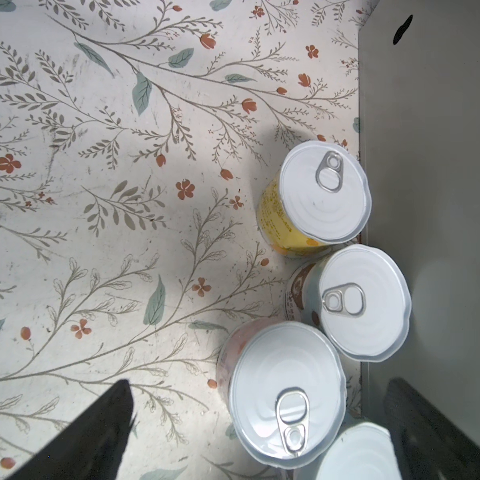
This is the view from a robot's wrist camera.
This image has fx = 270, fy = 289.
In the wrist camera view, aligning the jaws with the yellow can takes a move of 41 millimetres to the right and 17 millimetres up.
The axial distance from the jaws to the yellow can is 118 millimetres.
